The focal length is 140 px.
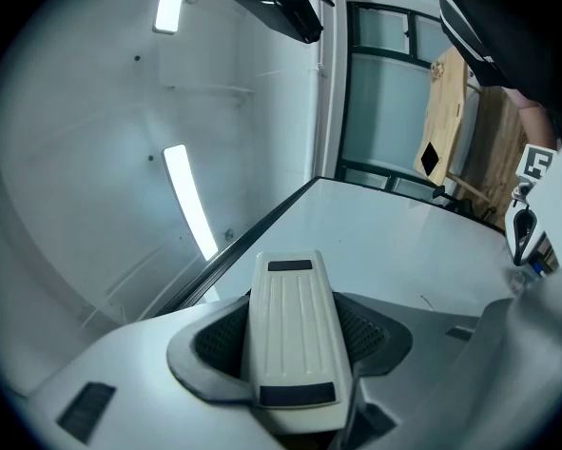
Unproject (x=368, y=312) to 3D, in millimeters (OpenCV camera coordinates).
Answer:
(41, 42, 55)

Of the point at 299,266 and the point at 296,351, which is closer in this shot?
the point at 296,351

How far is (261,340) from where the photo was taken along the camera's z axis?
6.1cm

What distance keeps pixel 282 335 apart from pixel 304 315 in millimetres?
16

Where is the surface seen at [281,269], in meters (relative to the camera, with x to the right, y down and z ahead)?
(0.000, 0.031, 0.095)

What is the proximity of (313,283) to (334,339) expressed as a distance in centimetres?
3.5

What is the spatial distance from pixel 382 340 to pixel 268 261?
0.264 ft

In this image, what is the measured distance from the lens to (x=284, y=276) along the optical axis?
9.2 cm

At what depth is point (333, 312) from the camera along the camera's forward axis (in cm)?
7.0

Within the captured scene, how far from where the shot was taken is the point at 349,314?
0.210 feet

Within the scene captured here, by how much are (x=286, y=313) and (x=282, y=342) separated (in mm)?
16

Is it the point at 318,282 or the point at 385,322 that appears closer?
the point at 385,322

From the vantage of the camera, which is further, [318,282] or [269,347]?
[318,282]

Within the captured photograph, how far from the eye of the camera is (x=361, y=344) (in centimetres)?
5.0

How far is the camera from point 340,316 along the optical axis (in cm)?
7.1

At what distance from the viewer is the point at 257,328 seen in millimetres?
66

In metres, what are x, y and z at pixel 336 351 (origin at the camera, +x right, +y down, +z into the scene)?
(0.026, 0.062, 0.053)

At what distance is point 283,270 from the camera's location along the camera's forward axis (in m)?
0.095

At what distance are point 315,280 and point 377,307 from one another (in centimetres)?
4.1

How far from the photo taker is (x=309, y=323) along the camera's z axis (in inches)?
2.59

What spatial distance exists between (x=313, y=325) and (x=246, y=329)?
1.43 inches
